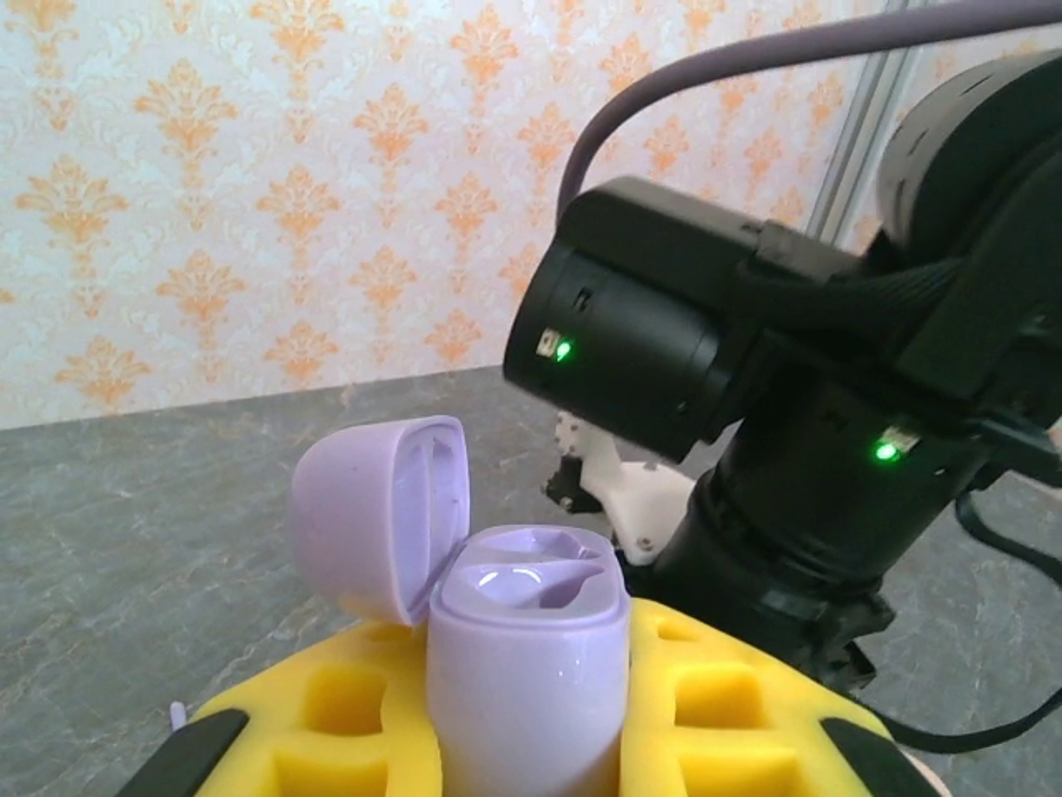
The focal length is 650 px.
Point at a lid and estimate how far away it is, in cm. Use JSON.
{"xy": [377, 502], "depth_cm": 6.3}
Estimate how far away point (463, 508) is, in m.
0.092
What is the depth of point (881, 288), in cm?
13.7
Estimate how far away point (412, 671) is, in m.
0.069
